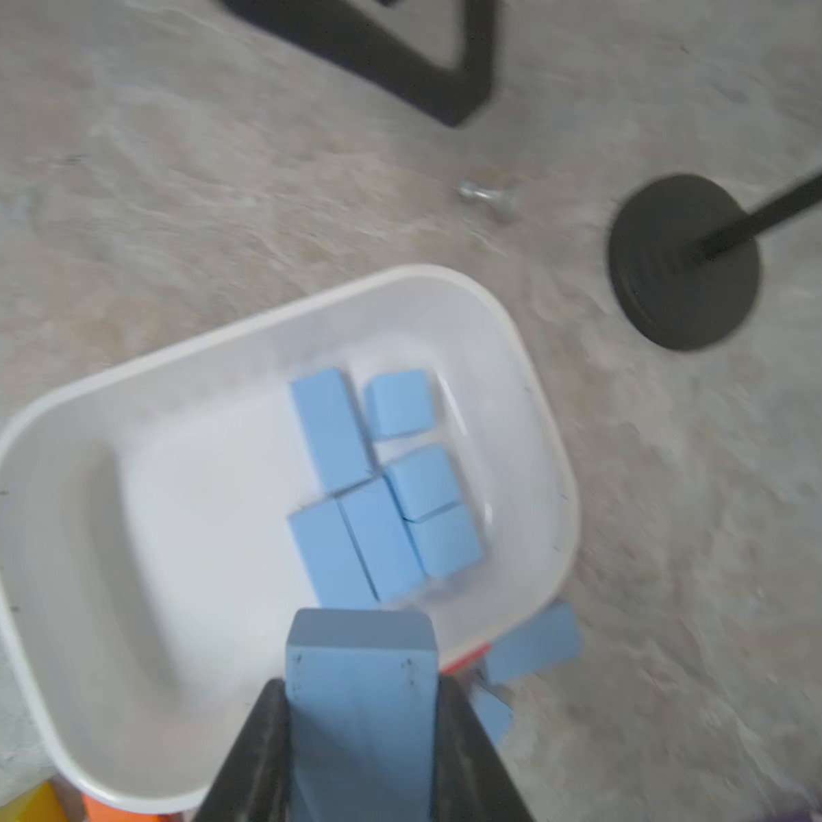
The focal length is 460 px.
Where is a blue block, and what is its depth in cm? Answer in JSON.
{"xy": [338, 446], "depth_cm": 24.8}
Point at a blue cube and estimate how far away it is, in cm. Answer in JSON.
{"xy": [397, 398], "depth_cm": 24.9}
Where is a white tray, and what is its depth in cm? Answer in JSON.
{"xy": [141, 483], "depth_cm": 25.2}
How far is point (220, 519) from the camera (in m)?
0.26
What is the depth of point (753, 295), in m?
0.33
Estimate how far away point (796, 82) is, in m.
0.38
